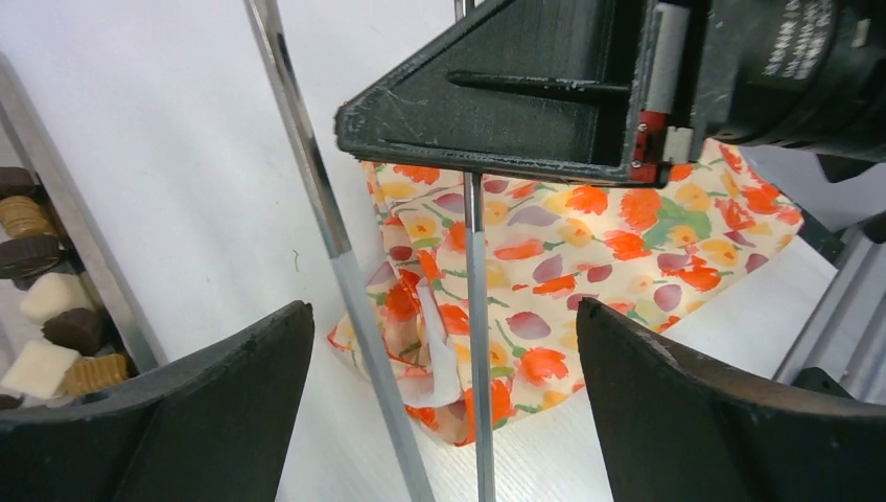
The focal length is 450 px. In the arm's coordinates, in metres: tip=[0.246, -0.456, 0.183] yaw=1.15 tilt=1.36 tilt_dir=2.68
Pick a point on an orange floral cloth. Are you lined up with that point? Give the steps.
Orange floral cloth: pixel (585, 241)
Where the gripper would land, going straight down: (404, 387)
Error right in the picture ≈ 0.136 m
Error up in the picture ≈ 0.114 m
Picture right, in the arm's axes = (cos(yaw), sin(yaw)) = (cos(1.15), sin(1.15)) = (0.408, 0.913)
Picture up, in the arm's axes = (-sin(yaw), cos(yaw)) = (-0.913, 0.408)
Move = error right * picture right + error up * picture up = 0.136 * (0.408, 0.913) + 0.114 * (-0.913, 0.408) = (-0.049, 0.171) m
New position = tip + move = (0.246, -0.456) + (-0.049, 0.171) = (0.197, -0.285) m
Length of the move = sqrt((-0.049)^2 + 0.171^2) = 0.178 m
Lined up (within 0.02 m)? 0.178 >= 0.02, so no
